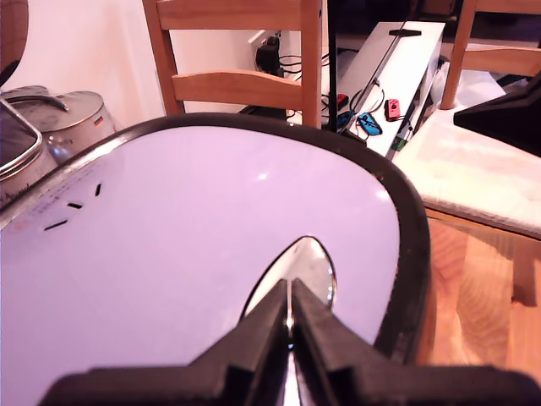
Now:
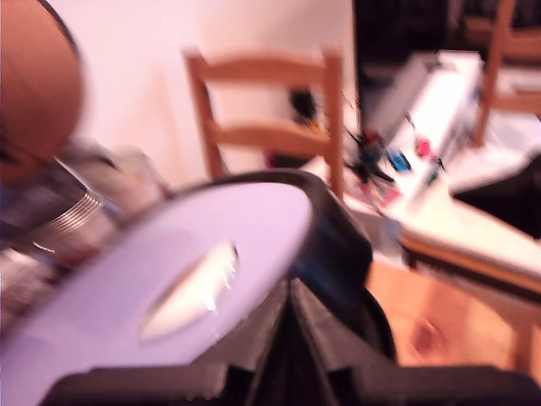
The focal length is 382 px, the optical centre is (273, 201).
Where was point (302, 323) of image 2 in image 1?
on the gripper
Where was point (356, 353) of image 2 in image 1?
on the gripper
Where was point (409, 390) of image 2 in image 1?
on the gripper
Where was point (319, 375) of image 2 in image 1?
on the gripper
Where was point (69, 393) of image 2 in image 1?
on the gripper
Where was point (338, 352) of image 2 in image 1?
on the gripper
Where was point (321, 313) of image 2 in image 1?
on the gripper
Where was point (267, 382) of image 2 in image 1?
on the gripper
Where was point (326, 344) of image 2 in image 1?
on the gripper
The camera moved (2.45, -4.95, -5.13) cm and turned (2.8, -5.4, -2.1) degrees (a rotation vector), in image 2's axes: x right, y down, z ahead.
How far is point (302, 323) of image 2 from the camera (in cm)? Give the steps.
Match in image 1: it moves with the camera, so can't triangulate
Depth: about 10.0 cm
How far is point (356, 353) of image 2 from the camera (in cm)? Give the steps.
Match in image 1: it moves with the camera, so can't triangulate
Depth: about 8.3 cm
